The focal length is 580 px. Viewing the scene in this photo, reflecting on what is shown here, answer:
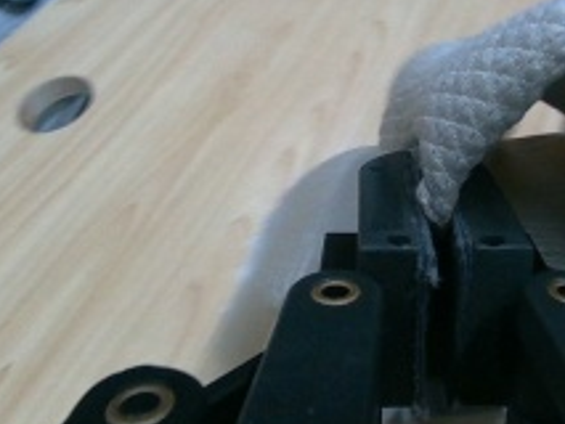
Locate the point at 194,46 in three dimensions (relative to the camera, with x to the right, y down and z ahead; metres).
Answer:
(-0.058, -0.112, 0.396)

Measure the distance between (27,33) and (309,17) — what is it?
0.208 meters

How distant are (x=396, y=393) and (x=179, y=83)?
325 millimetres

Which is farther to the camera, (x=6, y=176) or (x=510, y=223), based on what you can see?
(x=6, y=176)

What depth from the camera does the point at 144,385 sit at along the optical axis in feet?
0.212

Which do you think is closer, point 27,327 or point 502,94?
point 502,94

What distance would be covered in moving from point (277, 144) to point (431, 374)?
0.256 m

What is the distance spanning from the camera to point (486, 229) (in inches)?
3.21

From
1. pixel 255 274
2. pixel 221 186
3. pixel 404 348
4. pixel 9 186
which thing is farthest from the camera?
pixel 9 186

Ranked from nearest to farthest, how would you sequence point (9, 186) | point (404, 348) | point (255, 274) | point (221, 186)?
point (404, 348) → point (255, 274) → point (221, 186) → point (9, 186)

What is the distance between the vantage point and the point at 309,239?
0.295 meters

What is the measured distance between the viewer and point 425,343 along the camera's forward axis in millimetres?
86

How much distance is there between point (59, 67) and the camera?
1.348 feet

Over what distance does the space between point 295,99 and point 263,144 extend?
37mm

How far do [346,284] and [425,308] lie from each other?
0.057 ft

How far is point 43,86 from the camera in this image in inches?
15.97

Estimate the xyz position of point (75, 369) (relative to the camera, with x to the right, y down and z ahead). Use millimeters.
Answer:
(-94, 73, 287)

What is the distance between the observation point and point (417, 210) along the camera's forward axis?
92 mm

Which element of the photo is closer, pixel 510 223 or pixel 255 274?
pixel 510 223

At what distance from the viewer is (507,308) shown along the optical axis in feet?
0.252

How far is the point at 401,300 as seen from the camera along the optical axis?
0.265 ft

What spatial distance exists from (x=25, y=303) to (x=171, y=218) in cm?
8.2

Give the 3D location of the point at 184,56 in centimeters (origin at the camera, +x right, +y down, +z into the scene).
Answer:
(-6.4, -10.3, 39.1)
